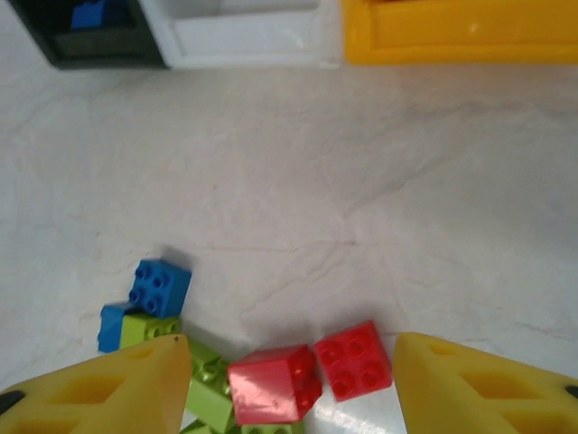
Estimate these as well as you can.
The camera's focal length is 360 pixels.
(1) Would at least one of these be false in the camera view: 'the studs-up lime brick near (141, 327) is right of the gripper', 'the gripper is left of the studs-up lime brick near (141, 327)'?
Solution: Yes.
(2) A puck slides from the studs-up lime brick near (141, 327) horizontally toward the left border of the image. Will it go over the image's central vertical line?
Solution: No.
